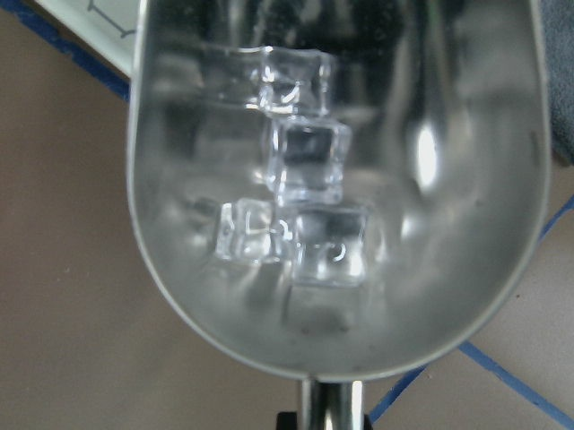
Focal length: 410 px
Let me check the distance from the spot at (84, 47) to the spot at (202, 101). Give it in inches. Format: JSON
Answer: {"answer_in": 7.0}
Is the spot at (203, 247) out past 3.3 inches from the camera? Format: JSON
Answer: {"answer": true}
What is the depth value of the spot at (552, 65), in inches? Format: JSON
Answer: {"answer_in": 10.5}
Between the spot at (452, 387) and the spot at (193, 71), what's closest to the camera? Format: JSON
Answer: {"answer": "spot at (193, 71)"}
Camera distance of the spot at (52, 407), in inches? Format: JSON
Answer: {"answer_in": 12.4}
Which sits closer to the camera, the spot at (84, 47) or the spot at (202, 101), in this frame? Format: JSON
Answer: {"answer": "spot at (202, 101)"}
